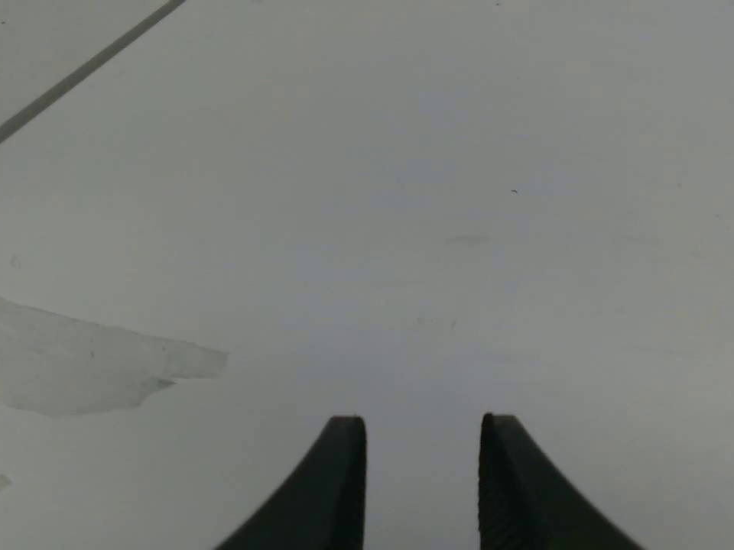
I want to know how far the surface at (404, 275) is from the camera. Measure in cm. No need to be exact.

30cm

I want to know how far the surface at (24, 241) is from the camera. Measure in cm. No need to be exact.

30cm

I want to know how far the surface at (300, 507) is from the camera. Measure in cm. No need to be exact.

9cm

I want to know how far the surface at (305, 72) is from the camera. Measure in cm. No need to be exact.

42cm

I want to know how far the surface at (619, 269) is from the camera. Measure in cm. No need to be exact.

30cm

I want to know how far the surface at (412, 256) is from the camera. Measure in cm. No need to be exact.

31cm

